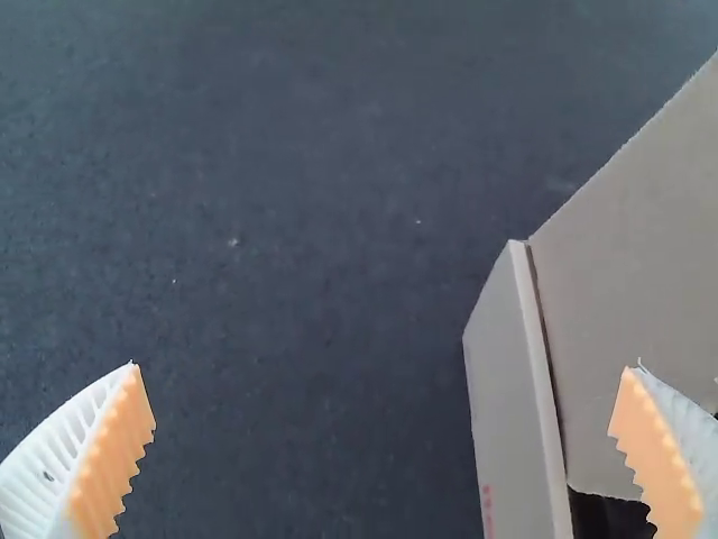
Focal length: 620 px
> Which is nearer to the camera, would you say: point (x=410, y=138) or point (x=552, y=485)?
point (x=552, y=485)
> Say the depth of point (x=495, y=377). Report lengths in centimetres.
23.3
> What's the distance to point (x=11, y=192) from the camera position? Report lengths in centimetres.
30.0
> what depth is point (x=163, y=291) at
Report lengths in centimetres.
28.4
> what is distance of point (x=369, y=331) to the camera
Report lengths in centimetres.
28.6
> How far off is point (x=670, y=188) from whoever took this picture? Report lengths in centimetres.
13.8
